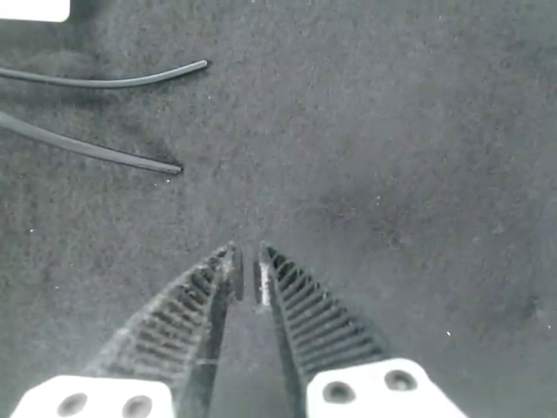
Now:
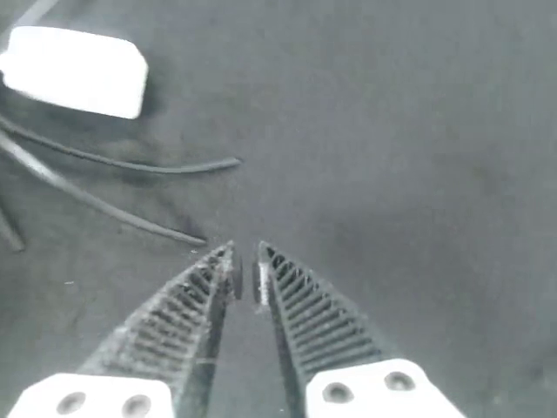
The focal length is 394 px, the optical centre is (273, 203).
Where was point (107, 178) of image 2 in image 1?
[51, 102]
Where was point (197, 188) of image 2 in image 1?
[163, 103]
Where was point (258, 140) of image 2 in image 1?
[229, 32]
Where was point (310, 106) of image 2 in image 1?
out of view
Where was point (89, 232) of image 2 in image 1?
[43, 169]
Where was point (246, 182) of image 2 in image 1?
[222, 89]
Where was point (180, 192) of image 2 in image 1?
[142, 111]
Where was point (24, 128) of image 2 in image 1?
out of view
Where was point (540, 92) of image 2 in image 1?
out of view
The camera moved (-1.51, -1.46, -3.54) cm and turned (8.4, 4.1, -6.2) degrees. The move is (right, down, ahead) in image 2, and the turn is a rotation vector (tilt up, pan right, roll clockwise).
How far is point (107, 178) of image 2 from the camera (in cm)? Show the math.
In image 1: (51, 102)
Lens distortion: small
Corrected for the turn = (51, 102) rotated by (-8.4, -4.1, 6.2) degrees = (29, 134)
Disparity in x = 29 - 107 = -78 px
Pixels from centre = 29 - 273 = -244 px
Depth = (focal length · move right - pixels from centre · move ahead) / disparity = (394 · (-1.51) - (-244) · (-3.54)) / (-78) = (-594.94 - 863.76) / (-78) = -1458.7 / (-78) = 18.7 cm
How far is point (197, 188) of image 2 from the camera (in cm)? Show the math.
In image 1: (163, 103)
Lens distortion: small
Corrected for the turn = (163, 103) rotated by (-8.4, -4.1, 6.2) degrees = (144, 149)
Disparity in x = 144 - 197 = -53 px
Pixels from centre = 144 - 273 = -129 px
Depth = (focal length · move right - pixels from centre · move ahead) / disparity = (394 · (-1.51) - (-129) · (-3.54)) / (-53) = (-594.94 - 456.66) / (-53) = -1051.6 / (-53) = 19.8 cm
